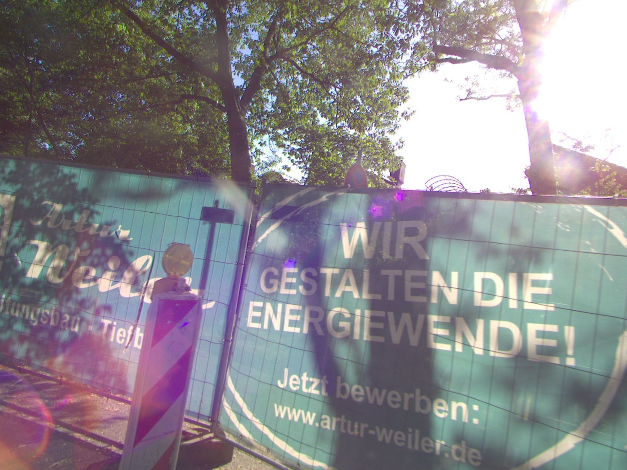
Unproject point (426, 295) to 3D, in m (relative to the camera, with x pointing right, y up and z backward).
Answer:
(0.64, -0.33, -2.16)

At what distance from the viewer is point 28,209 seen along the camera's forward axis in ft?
11.8

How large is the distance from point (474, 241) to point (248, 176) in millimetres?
6683

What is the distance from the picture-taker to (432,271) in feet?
7.20

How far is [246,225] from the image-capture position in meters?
2.99

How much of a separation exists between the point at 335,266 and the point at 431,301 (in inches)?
25.8

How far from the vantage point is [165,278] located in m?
3.10

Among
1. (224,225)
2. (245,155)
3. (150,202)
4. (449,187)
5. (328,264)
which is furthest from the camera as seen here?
(449,187)

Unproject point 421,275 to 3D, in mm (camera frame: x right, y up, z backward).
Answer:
(621, -223, -2202)

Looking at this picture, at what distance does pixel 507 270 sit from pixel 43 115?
21020 millimetres

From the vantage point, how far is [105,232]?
333 cm

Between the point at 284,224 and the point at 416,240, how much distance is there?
38.2 inches

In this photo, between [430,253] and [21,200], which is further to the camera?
[21,200]

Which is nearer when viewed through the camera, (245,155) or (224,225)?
(224,225)

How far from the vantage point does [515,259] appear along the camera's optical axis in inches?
78.4

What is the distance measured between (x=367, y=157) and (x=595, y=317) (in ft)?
17.3

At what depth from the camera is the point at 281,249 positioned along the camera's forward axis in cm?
275

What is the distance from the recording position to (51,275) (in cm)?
343

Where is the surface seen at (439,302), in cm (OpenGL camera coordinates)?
(70, -36, -212)

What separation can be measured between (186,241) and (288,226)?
0.93 m

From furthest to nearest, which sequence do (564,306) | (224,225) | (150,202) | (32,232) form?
(32,232), (150,202), (224,225), (564,306)

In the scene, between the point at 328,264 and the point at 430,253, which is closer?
the point at 430,253

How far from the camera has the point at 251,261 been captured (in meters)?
2.87
